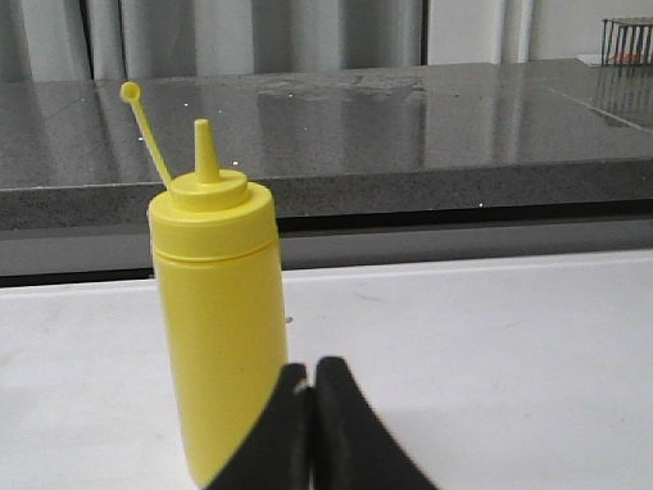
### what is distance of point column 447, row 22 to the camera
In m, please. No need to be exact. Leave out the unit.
1.15

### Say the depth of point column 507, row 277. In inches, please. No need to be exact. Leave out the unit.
23

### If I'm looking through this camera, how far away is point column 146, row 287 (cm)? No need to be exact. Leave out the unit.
59

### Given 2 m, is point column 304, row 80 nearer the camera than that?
yes

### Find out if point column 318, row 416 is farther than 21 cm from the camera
no

